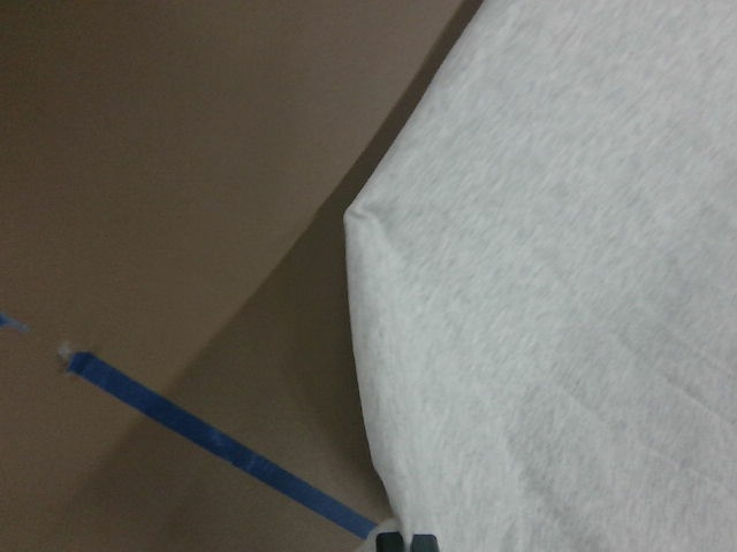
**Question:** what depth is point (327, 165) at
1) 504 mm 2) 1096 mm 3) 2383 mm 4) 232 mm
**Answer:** 4)

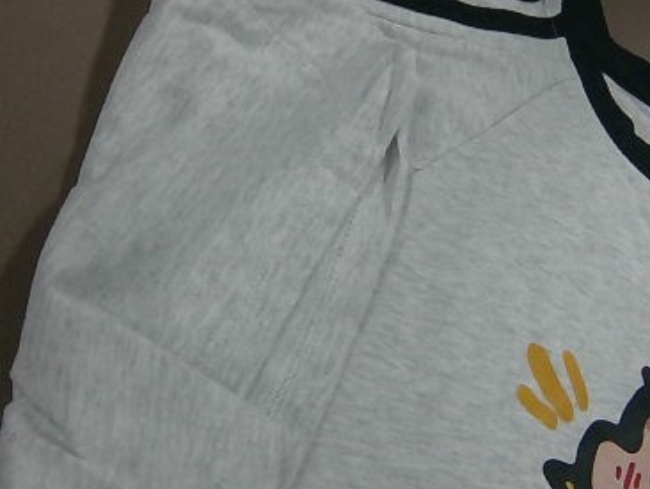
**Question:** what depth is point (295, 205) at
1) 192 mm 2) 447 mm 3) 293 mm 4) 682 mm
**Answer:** 3)

